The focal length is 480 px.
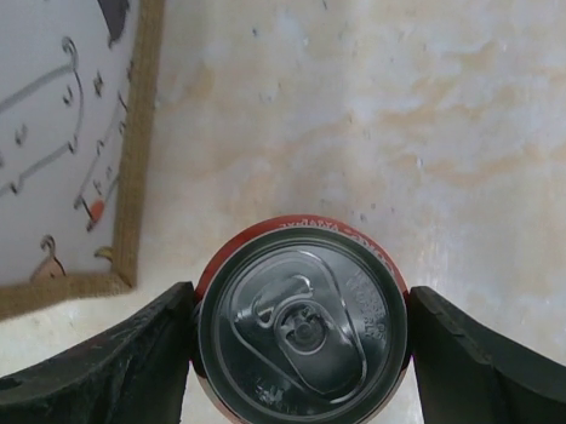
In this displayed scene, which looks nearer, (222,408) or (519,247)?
(222,408)

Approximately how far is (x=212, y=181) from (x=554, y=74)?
183 mm

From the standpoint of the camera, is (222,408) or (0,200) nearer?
(222,408)

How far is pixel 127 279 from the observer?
244 mm

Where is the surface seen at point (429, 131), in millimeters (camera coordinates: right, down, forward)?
(75, -41, 238)

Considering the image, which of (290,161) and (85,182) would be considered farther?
(290,161)

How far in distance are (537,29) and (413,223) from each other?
0.12 m

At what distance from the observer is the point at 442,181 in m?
0.24

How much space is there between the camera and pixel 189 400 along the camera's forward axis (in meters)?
0.24

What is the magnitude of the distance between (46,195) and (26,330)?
0.11 meters

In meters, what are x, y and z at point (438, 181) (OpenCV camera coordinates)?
(0.079, -0.016, 0.236)

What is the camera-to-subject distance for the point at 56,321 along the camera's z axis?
0.25 m

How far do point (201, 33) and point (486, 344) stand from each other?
8.43 inches

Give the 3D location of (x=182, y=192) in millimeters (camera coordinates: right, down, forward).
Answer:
(-51, -10, 248)

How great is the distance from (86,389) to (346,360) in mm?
70

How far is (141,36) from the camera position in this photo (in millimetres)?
245

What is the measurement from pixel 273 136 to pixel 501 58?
0.12m

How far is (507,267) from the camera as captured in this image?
9.11 inches

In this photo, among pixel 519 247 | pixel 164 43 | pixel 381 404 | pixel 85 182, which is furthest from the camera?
pixel 164 43

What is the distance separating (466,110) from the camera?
0.777 ft

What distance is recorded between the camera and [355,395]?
123 mm

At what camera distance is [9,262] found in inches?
6.64

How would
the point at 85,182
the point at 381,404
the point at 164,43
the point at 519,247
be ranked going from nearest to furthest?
the point at 381,404
the point at 85,182
the point at 519,247
the point at 164,43
